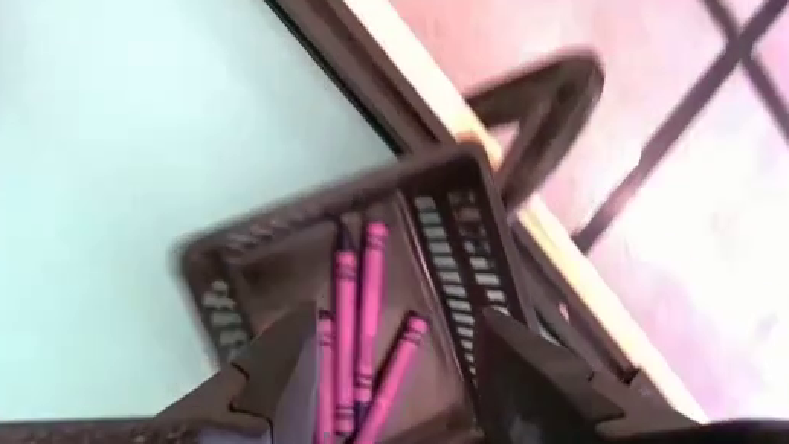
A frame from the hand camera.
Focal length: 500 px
[request] What is the remaining forward travel for the fingers to reach the purple-pink crayon at (417, 325)? In meters, please. Number only.
[reply] 0.103
[request] State whether the pink crayon at (345, 260) appears left or right of the gripper.
[reply] left
[request] For the purple-pink crayon at (417, 325), what's the left/right correction for the gripper? In meters, please.
[reply] right by 0.019
[request] how much further forward from the gripper tips to the pink crayon at (345, 260)
In meters, please. Number only.
[reply] 0.102
